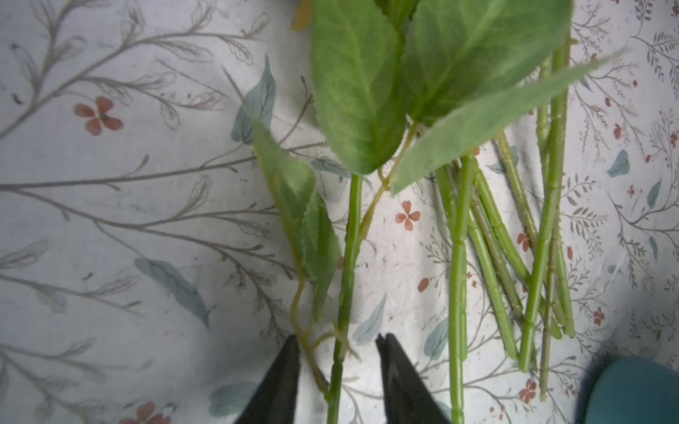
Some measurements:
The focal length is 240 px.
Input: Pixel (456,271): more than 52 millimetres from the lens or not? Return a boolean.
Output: true
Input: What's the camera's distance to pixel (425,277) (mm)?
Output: 128 millimetres
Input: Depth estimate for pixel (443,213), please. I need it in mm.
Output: 131 millimetres
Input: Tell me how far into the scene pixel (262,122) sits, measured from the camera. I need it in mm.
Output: 98 millimetres
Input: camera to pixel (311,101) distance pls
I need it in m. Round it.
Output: 0.10 metres
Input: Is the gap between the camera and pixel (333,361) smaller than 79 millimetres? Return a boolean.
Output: false
